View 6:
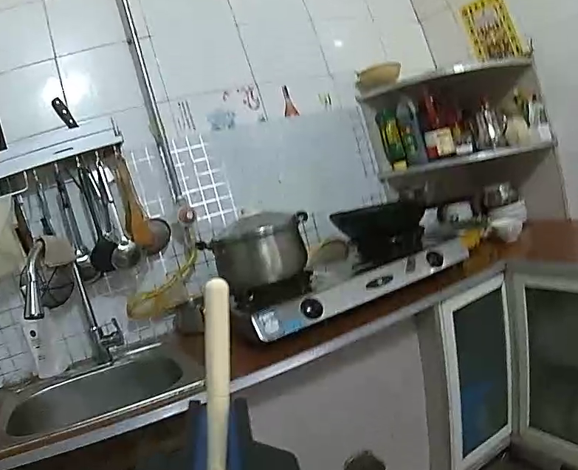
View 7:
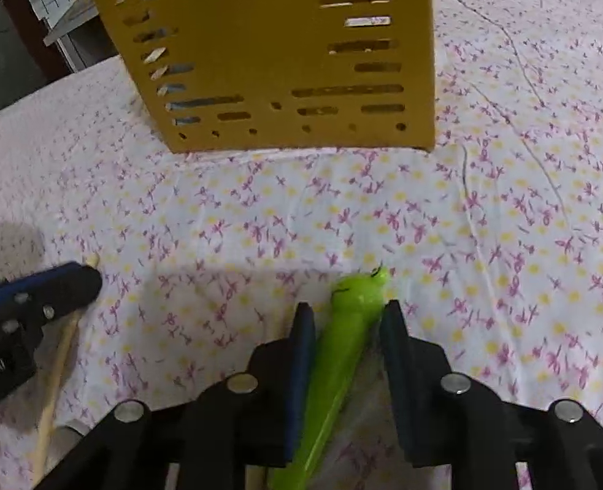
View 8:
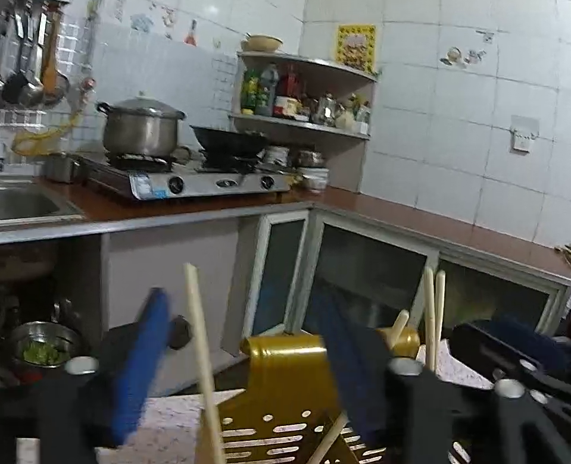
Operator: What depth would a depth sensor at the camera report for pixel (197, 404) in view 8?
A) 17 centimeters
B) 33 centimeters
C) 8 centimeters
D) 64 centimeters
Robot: B) 33 centimeters
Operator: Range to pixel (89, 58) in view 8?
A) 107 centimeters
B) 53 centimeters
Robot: A) 107 centimeters
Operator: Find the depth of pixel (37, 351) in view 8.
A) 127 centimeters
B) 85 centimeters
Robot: B) 85 centimeters
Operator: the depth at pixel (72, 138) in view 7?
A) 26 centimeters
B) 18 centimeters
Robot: A) 26 centimeters
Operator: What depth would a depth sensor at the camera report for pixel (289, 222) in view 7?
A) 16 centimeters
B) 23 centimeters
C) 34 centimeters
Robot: A) 16 centimeters
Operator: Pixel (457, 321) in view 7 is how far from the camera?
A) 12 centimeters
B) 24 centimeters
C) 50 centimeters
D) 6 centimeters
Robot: A) 12 centimeters
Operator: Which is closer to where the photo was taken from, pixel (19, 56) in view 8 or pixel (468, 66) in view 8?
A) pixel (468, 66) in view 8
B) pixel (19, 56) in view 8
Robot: B) pixel (19, 56) in view 8
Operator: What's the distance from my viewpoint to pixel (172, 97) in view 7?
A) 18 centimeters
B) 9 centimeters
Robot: A) 18 centimeters
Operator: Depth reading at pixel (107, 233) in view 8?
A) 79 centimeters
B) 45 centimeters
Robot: A) 79 centimeters
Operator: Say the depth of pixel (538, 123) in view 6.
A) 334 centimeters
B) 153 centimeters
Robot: B) 153 centimeters
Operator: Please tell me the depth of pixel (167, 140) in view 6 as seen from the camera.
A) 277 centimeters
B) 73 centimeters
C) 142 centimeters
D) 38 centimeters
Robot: C) 142 centimeters
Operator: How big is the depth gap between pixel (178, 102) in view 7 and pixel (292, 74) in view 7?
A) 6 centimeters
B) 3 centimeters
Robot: B) 3 centimeters
